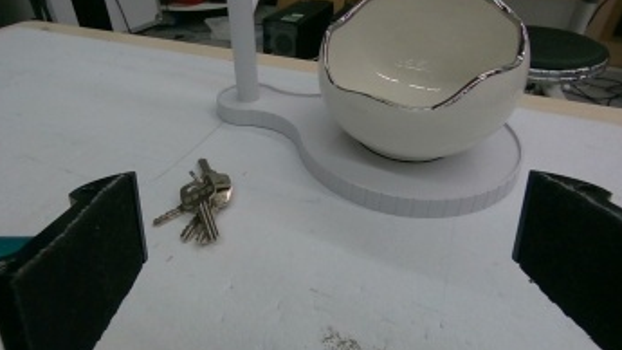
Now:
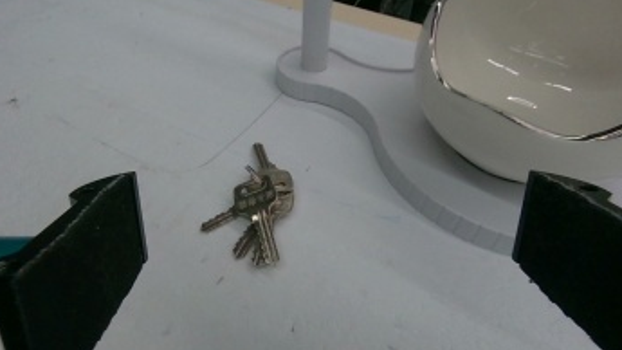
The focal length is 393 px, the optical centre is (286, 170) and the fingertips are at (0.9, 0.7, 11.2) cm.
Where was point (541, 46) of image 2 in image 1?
[415, 60]
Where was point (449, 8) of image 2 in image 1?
[338, 36]
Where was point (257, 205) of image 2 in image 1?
[199, 198]
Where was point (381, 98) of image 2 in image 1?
[303, 114]
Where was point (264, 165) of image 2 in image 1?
[206, 171]
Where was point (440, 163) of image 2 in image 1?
[352, 155]
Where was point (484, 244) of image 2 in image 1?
[388, 210]
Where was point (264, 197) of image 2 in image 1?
[205, 191]
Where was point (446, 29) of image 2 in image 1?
[338, 53]
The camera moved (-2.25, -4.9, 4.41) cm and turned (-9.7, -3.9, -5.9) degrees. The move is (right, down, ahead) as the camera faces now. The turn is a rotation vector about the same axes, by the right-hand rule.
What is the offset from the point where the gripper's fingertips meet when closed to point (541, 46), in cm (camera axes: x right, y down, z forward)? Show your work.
Same point in image 1: (415, 60)
Lens distortion: small
Corrected for the turn = (415, 60) rotated by (9.7, 3.9, 5.9) degrees = (470, -3)
Disparity in x = 470 − 541 = -71 px
Pixels from centre = 470 − 286 = 184 px
Depth = (focal length × move right − pixels from centre × move ahead) ÷ disparity = (393 × (-2.25) − 184 × 4.41) ÷ (-71) = (-884.25 − 811.44) ÷ (-71) = -1695.69 ÷ (-71) = 23.9 cm
Right of the camera ≈ 15.7 cm
Down from the camera ≈ -7.7 cm
Offset = (right, down, depth) − fingertips = (15.7, -7.7, 23.9) − (0.9, 0.7, 11.2) = (14.8, -8.4, 12.7) cm
Is that point where the fingertips would close? no
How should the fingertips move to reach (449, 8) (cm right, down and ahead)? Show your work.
Same point in image 1: (338, 36)
Lens distortion: small
Corrected for the turn = (338, 36) rotated by (9.7, 3.9, 5.9) degrees = (389, -38)
Disparity in x = 389 − 449 = -60 px
Pixels from centre = 389 − 286 = 103 px
Depth = (focal length × move right − pixels from centre × move ahead) ÷ disparity = (393 × (-2.25) − 103 × 4.41) ÷ (-60) = (-884.25 − 454.23) ÷ (-60) = -1338.48 ÷ (-60) = 22.3 cm
Right of the camera ≈ 9.4 cm
Down from the camera ≈ -9.3 cm
Offset = (right, down, depth) − fingertips = (9.4, -9.3, 22.3) − (0.9, 0.7, 11.2) = (8.5, -10.0, 11.1) cm
Is that point where the fingertips would close? no
